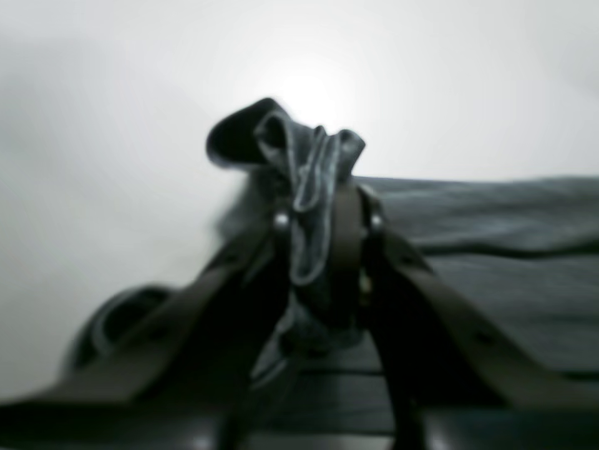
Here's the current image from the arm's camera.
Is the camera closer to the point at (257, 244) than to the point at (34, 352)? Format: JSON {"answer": true}
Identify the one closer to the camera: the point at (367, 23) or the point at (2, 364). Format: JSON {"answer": "point at (2, 364)"}
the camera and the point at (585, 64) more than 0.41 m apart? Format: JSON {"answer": false}
